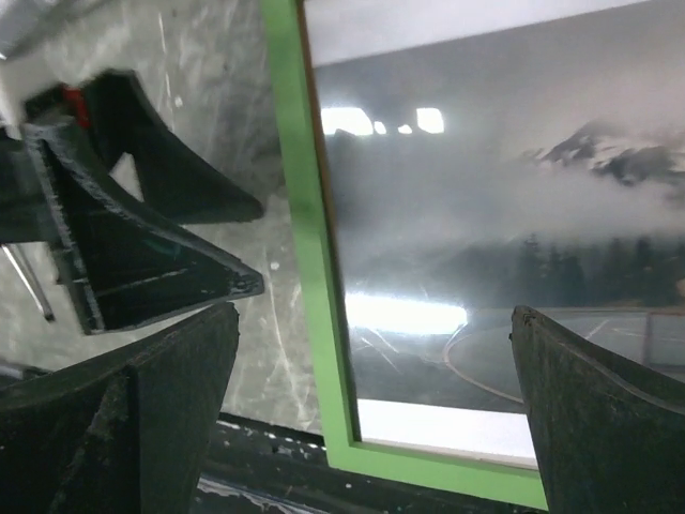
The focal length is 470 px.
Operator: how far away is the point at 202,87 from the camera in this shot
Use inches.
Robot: The camera is 13.7 inches from the point at 202,87.
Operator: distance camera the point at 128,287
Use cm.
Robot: 23.8 centimeters.
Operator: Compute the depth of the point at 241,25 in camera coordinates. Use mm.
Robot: Approximately 321 millimeters.
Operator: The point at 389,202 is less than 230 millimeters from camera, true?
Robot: No
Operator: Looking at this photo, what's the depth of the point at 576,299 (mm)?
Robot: Roughly 254 millimeters from the viewpoint.
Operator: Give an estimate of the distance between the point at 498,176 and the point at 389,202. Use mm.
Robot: 71 millimeters or so.
